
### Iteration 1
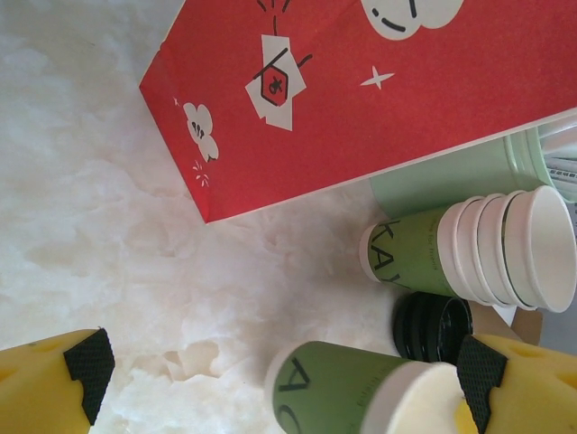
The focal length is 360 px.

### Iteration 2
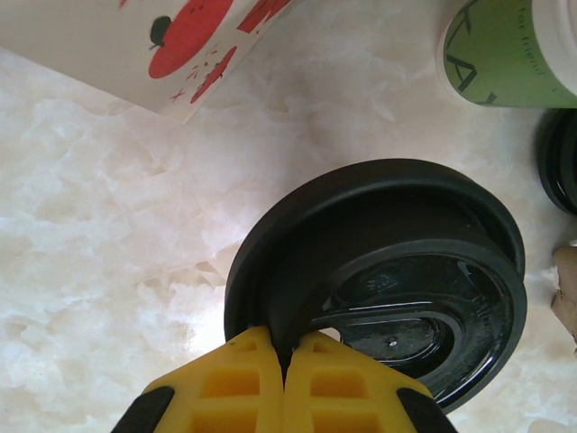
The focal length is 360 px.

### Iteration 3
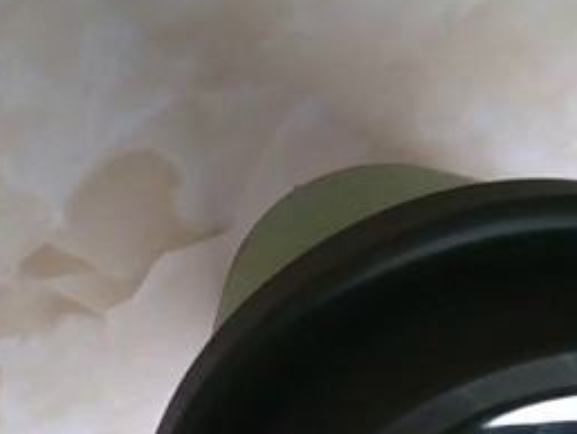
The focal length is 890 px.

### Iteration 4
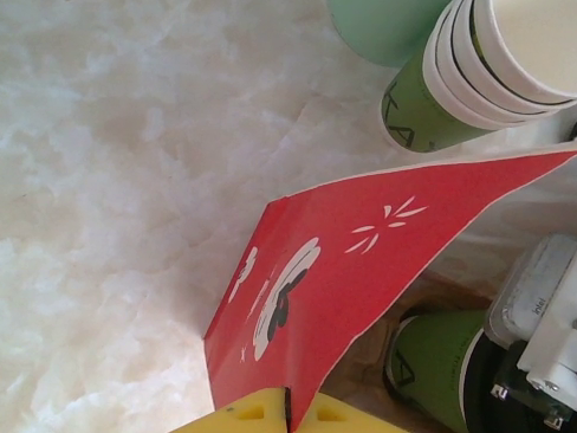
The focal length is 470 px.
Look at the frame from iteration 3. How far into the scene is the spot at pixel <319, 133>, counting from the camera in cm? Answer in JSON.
{"estimate_cm": 19.1}
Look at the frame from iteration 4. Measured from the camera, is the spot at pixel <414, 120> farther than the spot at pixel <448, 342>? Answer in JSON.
{"estimate": true}
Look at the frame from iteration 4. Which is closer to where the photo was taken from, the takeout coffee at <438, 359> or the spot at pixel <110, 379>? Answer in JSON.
{"estimate": "takeout coffee at <438, 359>"}
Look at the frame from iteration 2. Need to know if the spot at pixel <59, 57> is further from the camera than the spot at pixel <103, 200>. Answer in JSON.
{"estimate": false}
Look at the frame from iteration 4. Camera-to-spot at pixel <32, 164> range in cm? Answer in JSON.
{"estimate_cm": 31.6}
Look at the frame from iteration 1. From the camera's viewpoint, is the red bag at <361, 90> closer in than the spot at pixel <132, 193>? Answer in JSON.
{"estimate": true}
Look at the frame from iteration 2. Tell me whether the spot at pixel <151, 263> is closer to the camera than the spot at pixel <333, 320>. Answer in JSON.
{"estimate": false}
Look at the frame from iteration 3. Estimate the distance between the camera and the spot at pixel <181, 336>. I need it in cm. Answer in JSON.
{"estimate_cm": 19.8}
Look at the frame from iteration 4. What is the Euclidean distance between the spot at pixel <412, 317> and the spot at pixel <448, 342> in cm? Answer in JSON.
{"estimate_cm": 6.6}
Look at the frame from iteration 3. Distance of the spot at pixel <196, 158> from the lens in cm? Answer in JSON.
{"estimate_cm": 19.0}
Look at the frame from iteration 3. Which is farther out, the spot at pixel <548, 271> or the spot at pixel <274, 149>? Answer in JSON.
{"estimate": "spot at pixel <274, 149>"}
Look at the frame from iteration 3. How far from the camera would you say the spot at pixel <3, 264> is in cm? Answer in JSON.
{"estimate_cm": 19.1}
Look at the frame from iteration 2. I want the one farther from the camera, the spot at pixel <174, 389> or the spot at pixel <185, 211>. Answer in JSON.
{"estimate": "spot at pixel <185, 211>"}
